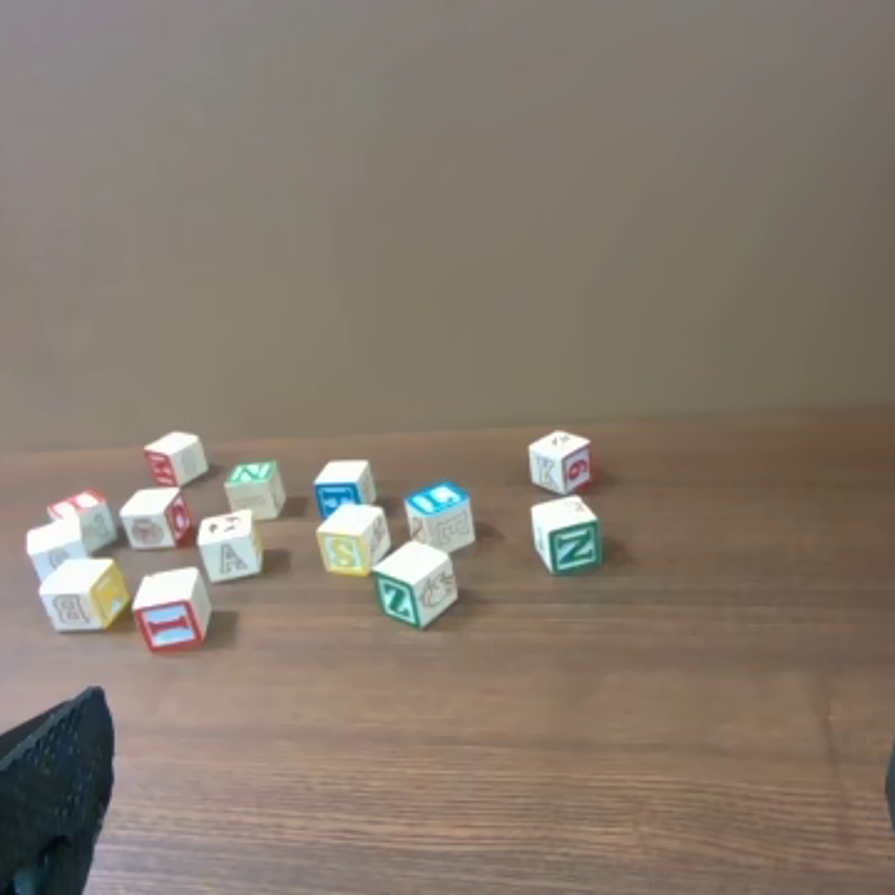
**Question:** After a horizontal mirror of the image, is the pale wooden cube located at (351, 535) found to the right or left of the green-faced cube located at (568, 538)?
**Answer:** right

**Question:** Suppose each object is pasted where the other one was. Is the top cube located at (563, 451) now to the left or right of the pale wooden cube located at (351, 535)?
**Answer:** left

